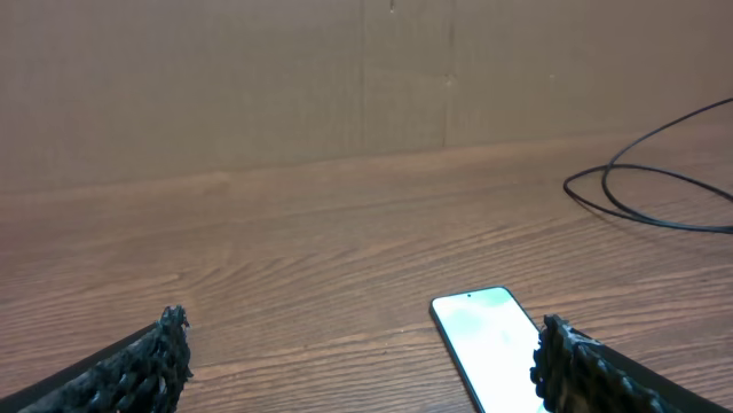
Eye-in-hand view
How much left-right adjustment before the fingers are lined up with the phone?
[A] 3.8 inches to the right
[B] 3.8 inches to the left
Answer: A
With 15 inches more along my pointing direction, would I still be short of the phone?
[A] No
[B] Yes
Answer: A
